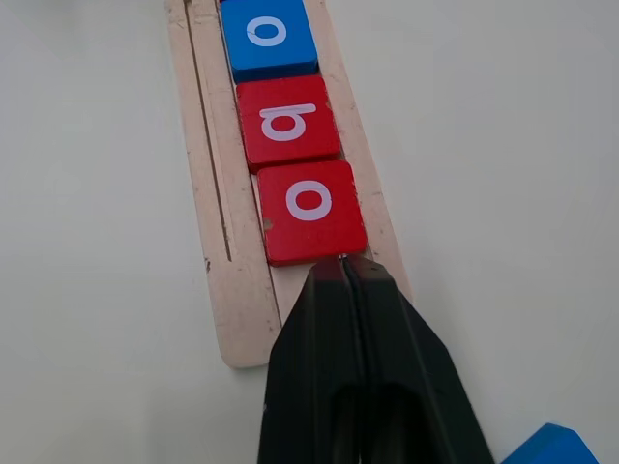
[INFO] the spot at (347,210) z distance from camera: 11.4 centimeters
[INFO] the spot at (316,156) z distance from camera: 12.0 centimeters
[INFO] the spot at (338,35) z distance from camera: 14.9 centimeters
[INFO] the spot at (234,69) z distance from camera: 12.5 centimeters
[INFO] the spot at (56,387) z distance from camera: 11.2 centimeters
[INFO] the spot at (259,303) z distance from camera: 10.8 centimeters
